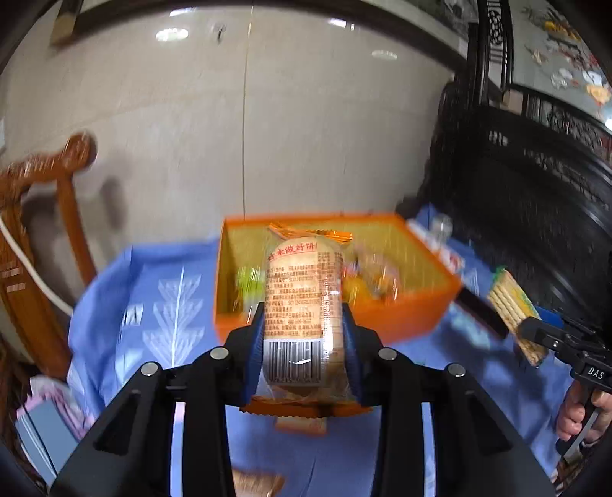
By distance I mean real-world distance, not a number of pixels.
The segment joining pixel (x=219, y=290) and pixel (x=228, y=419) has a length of 16.2 cm.
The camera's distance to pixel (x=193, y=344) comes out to 30.3 cm.
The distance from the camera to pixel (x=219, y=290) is 25.5 cm.
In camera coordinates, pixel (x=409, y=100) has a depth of 46.8 cm.
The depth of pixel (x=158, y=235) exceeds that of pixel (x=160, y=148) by 9.4 cm.
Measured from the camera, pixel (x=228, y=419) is 22.0 cm away.
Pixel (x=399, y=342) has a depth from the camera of 32.9 cm.
